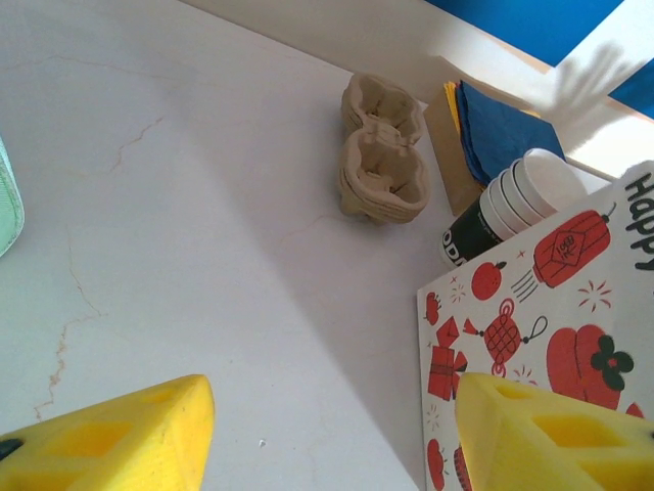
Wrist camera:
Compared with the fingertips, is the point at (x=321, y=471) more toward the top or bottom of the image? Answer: Bottom.
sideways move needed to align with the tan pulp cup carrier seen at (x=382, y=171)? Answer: 6.3 cm right.
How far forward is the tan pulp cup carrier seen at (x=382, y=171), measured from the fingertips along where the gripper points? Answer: ~41.7 cm.
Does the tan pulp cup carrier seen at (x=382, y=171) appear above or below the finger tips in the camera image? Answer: Above.
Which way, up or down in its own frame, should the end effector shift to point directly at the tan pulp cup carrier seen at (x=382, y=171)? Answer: Down.
